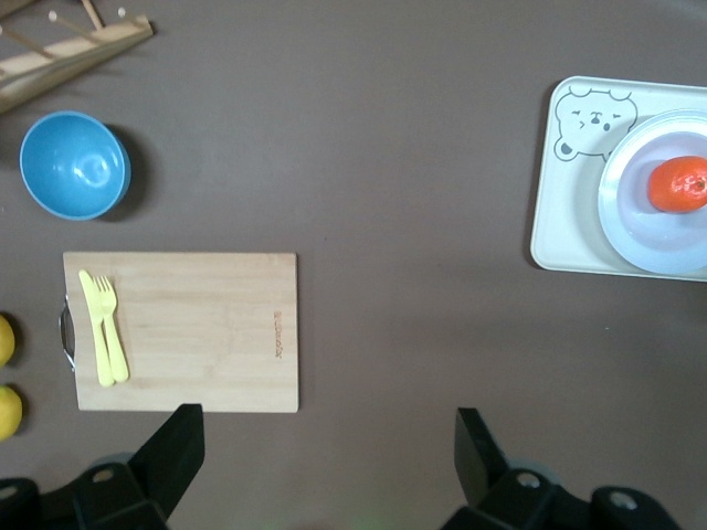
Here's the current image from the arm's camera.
Need depth of pixel [22, 498] from the camera. Use mm. Answer in JSON.
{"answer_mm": 99}
Estimate, in the real 3D scene, the distance from pixel [175, 63] to pixel [265, 175]. Use mm. Answer in JSON.
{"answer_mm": 191}
Compute the depth of pixel [278, 193] in camera coordinates. Use mm. Answer in JSON.
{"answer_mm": 604}
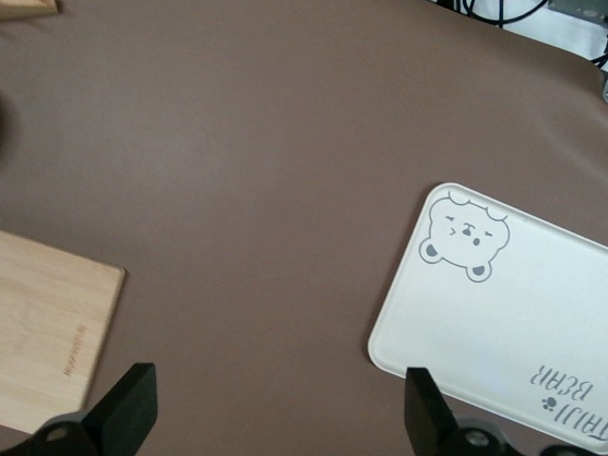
Need depth of pixel [588, 46] from the camera. Use mm. Answer in JSON.
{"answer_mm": 586}
Estimate, in the real 3D scene, the distance from pixel [598, 414] to pixel [186, 418]. Use mm. Answer in JSON.
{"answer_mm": 567}
Compute the depth of pixel [598, 414] in camera coordinates. Use mm. Answer in JSON.
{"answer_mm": 577}
